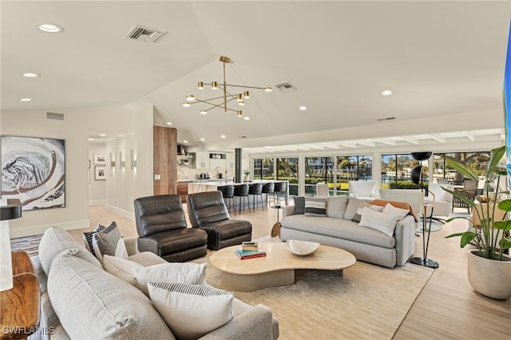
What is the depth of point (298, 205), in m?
5.227
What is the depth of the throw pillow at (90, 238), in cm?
241.0
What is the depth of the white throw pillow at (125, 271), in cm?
174.1
